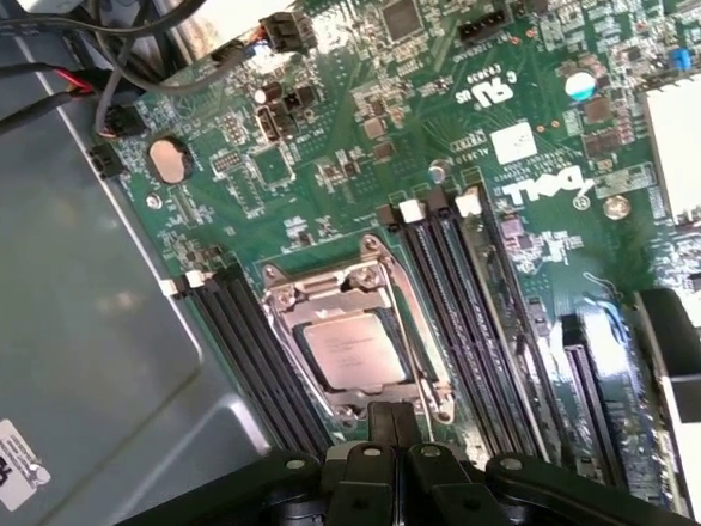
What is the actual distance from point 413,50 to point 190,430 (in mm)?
213

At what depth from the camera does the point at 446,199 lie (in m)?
0.165

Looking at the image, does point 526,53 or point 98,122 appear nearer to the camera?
point 526,53

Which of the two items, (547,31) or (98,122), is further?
(98,122)

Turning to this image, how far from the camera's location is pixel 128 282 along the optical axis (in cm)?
23.8

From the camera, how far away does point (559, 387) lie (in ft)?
0.658

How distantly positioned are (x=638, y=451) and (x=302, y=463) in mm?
172

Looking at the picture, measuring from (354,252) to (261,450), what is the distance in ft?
0.519

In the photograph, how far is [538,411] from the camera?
0.208m

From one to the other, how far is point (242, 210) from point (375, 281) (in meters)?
0.072

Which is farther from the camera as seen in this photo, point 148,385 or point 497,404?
point 148,385

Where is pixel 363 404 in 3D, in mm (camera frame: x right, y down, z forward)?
(6, 72, 238)

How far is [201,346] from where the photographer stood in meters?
0.267

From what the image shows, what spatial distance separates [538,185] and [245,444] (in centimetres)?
22.2

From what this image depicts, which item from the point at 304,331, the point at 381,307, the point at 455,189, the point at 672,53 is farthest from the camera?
the point at 304,331

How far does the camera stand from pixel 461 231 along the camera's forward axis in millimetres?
180

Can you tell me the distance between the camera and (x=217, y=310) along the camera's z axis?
0.821 ft

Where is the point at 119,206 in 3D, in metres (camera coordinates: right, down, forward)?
(-0.118, -0.029, 0.241)

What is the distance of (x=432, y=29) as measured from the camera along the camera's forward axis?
0.525 feet

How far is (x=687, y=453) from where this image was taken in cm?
11.2

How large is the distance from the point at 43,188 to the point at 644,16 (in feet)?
0.787

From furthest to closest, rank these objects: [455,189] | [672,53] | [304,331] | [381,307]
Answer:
[304,331]
[381,307]
[455,189]
[672,53]

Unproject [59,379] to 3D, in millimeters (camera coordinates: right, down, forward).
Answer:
(-123, 49, 198)
